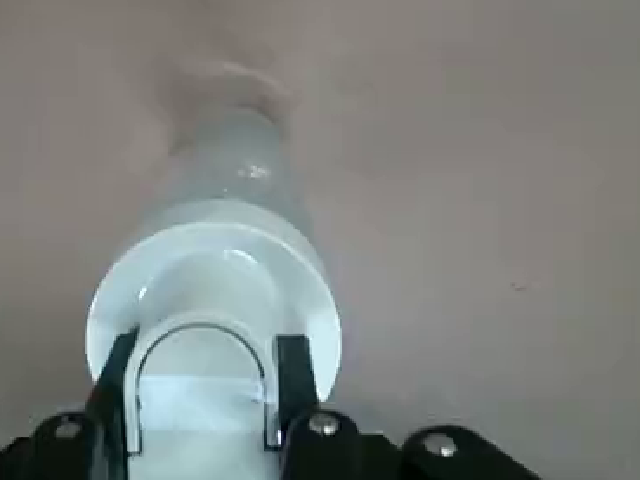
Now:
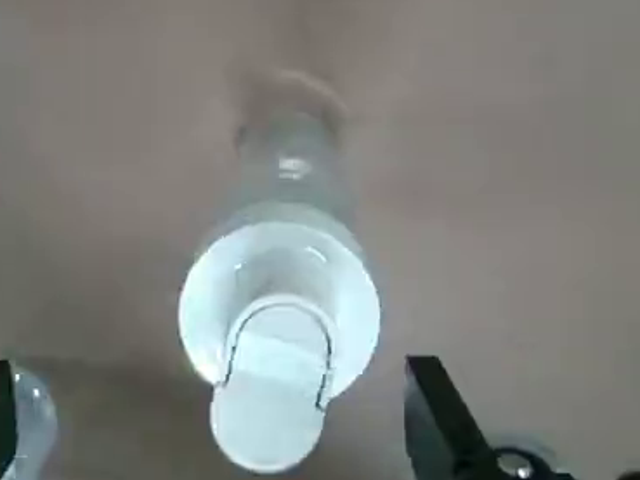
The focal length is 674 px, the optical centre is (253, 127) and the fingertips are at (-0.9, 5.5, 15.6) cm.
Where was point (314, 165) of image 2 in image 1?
[255, 163]
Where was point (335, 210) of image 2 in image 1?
[265, 200]
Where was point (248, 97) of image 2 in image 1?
[175, 104]
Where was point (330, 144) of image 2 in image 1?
[272, 134]
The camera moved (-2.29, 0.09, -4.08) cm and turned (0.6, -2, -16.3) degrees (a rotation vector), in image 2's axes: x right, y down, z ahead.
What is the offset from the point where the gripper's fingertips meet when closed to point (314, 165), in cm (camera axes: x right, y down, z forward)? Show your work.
Match in image 1: (255, 163)
Lens distortion: small
Corrected for the turn = (255, 163) rotated by (-0.6, 2, 16.3) degrees = (267, 172)
Parallax in x = 267 - 314 = -47 px
Pixels from centre = 267 - 253 = 14 px
Depth = (focal length · move right - pixels from centre · move ahead) / parallax = (674 · (-2.29) - 14 · (-4.08)) / (-47) = (-1543.46 - (-57.12)) / (-47) = -1486.34 / (-47) = 31.6 cm
Right of the camera = (x - centre x) · depth / focal length = (314 - 253) · 31.6 / 674 = 2.9 cm
Down from the camera = (y - centre y) · depth / focal length = (165 - 127) · 31.6 / 674 = 1.8 cm
Offset = (right, down, depth) - fingertips = (2.9, 1.8, 31.6) - (-0.9, 5.5, 15.6) = (3.8, -3.7, 16.0) cm
Between the fingers? no
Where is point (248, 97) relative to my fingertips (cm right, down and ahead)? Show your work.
Match in image 1: (175, 104)
Lens distortion: small
Corrected for the turn = (175, 104) rotated by (-0.6, 2, 16.3) degrees = (207, 93)
Parallax in x = 207 - 248 = -41 px
Pixels from centre = 207 - 253 = -46 px
Depth = (focal length · move right - pixels from centre · move ahead) / parallax = (674 · (-2.29) - (-46) · (-4.08)) / (-41) = (-1543.46 - 187.68) / (-41) = -1731.14 / (-41) = 42.2 cm
Right of the camera = (x - centre x) · depth / focal length = (248 - 253) · 42.2 / 674 = -0.3 cm
Down from the camera = (y - centre y) · depth / focal length = (97 - 127) · 42.2 / 674 = -1.9 cm
Offset = (right, down, depth) - fingertips = (-0.3, -1.9, 42.2) - (-0.9, 5.5, 15.6) = (0.6, -7.4, 26.6) cm
Between the fingers? no
